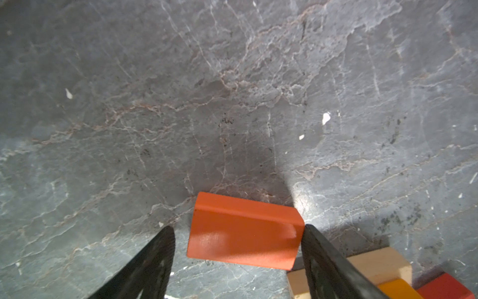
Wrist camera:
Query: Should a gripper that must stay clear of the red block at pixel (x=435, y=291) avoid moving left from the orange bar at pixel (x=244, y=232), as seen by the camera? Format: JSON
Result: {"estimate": "no"}
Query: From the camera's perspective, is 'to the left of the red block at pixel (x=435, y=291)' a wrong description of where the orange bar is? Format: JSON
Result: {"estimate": "no"}
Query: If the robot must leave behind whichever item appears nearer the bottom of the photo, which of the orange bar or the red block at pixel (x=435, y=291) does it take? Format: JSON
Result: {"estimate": "the orange bar"}
